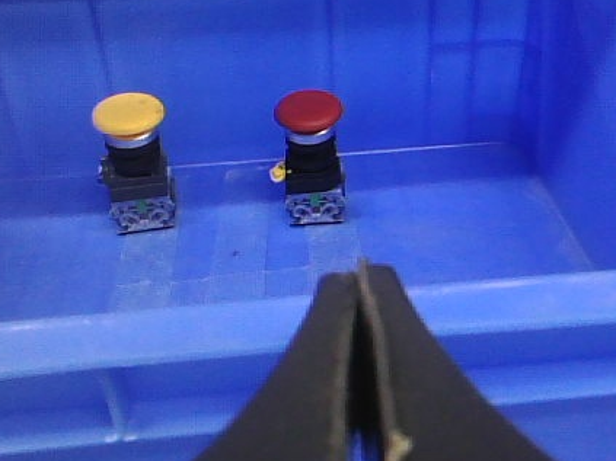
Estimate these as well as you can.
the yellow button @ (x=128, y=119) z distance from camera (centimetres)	38.1
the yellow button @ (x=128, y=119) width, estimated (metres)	0.038
